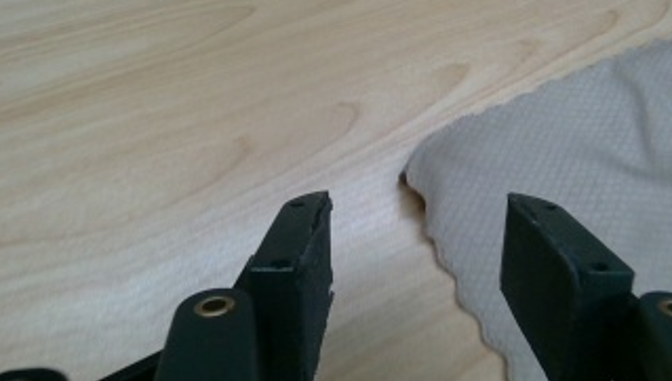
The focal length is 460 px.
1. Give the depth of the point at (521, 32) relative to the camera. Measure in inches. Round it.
about 8 inches
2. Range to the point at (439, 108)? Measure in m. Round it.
about 0.18 meters
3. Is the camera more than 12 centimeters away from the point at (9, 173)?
yes
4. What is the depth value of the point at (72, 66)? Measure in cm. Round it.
about 18 centimeters
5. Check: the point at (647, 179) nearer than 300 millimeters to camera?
yes
